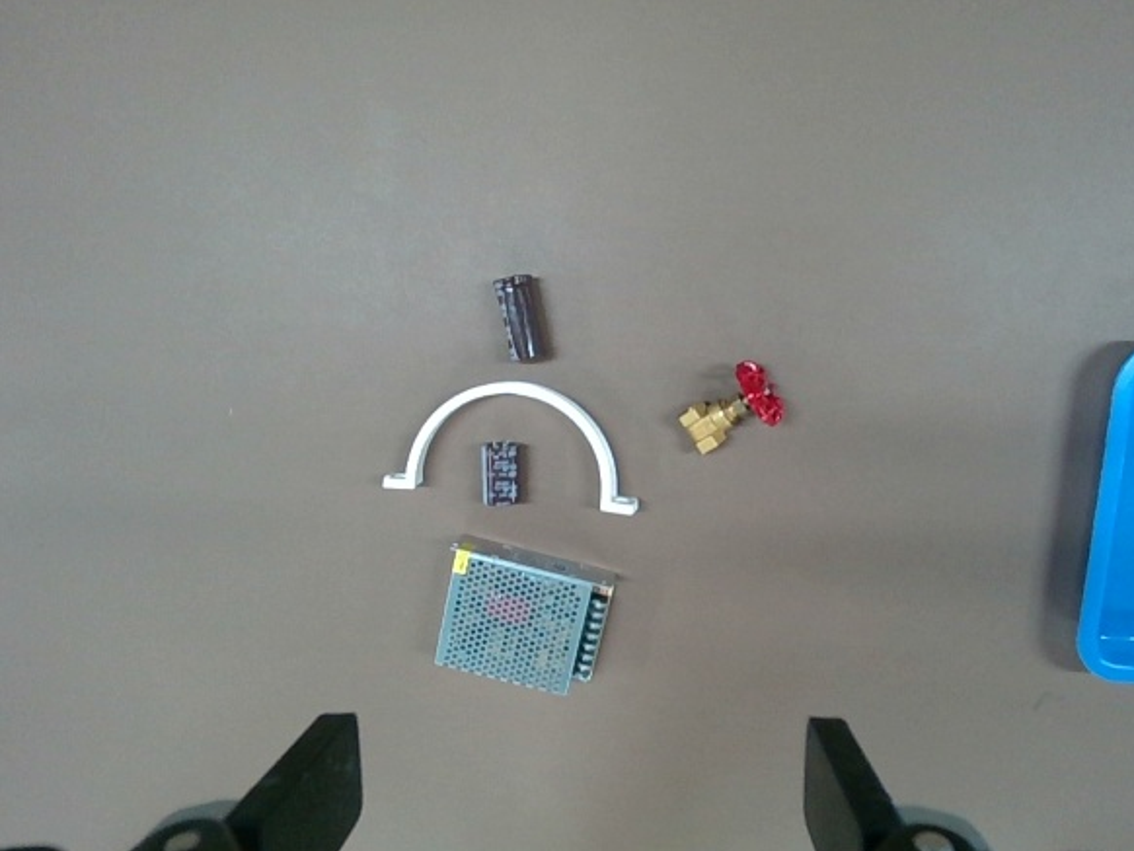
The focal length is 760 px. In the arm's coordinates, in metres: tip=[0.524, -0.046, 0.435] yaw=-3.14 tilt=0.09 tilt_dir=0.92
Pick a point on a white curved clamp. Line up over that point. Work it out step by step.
White curved clamp: at (612, 503)
Spot straight below the gripper: (646, 465)
Gap right in the picture ≈ -0.025 m
Gap up in the picture ≈ -0.026 m
Picture right, in the arm's axes = (cos(yaw), sin(yaw)) = (cos(-3.14), sin(-3.14)) = (-1.000, -0.002)
Picture up, in the arm's axes = (-sin(yaw), cos(yaw)) = (0.002, -1.000)
Move = gap right · picture right + gap up · picture up = -0.025 · (-1.000, -0.002) + (-0.026) · (0.002, -1.000) = (0.025, 0.026) m
New position = tip + move = (0.524, -0.046) + (0.025, 0.026) = (0.549, -0.020) m
Length of the move = √(0.025² + 0.026²) = 0.036 m
Already lined up (within 0.02 m)? 0.036 ≥ 0.02, so no
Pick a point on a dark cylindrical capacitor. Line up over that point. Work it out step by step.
Dark cylindrical capacitor: at (517, 291)
Spot straight below the gripper: (646, 465)
Gap right in the picture ≈ -0.093 m
Gap up in the picture ≈ 0.135 m
Picture right, in the arm's axes = (cos(yaw), sin(yaw)) = (cos(-3.14), sin(-3.14)) = (-1.000, -0.002)
Picture up, in the arm's axes = (-sin(yaw), cos(yaw)) = (0.002, -1.000)
Move = gap right · picture right + gap up · picture up = -0.093 · (-1.000, -0.002) + 0.135 · (0.002, -1.000) = (0.093, -0.135) m
New position = tip + move = (0.524, -0.046) + (0.093, -0.135) = (0.617, -0.181) m
Length of the move = √(0.093² + (-0.135)²) = 0.164 m
Already lined up (within 0.02 m)? 0.164 ≥ 0.02, so no
